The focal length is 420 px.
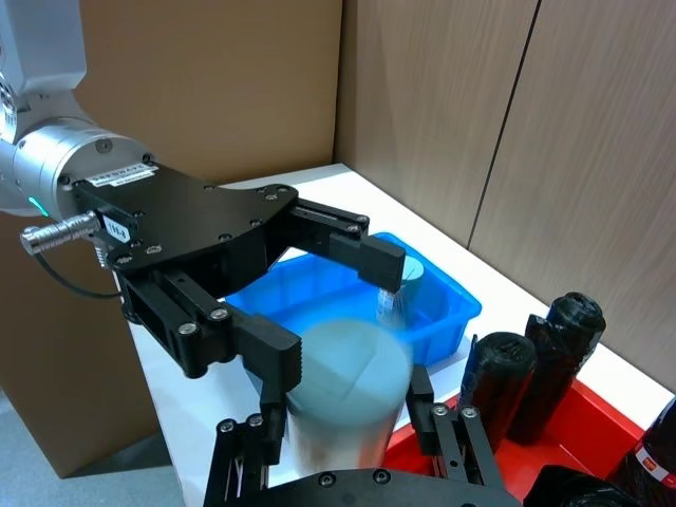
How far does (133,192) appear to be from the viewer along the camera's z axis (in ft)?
0.61

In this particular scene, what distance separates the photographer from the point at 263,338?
0.391 feet

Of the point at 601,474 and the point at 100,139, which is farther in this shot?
the point at 601,474

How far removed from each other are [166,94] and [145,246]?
2.030ft

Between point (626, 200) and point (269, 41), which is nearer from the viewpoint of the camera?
point (626, 200)

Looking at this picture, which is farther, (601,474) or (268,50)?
(268,50)

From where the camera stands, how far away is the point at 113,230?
0.18m

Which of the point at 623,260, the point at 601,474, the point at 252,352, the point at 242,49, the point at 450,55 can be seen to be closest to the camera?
the point at 252,352

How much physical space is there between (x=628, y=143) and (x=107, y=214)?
49.6 centimetres

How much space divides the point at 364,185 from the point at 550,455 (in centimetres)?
57.7

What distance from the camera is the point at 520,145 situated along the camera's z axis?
547 mm

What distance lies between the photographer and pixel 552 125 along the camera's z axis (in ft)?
1.65

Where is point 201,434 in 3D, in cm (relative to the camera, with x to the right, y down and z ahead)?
(-12.6, 16.9, 38.6)

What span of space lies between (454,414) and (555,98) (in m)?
0.48

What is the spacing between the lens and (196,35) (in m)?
0.65

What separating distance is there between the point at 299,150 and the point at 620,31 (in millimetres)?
580

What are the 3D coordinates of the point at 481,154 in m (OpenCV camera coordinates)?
(0.211, -0.145, 0.605)

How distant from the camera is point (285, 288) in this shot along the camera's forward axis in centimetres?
50.6

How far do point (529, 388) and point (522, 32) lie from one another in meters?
0.42

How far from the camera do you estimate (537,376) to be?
0.35 meters

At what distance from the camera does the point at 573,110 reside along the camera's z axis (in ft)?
1.57

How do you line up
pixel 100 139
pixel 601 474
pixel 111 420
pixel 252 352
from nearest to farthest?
pixel 252 352 → pixel 100 139 → pixel 601 474 → pixel 111 420

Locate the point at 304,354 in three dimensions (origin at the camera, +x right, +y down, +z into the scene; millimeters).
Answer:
(-11, 36, 151)
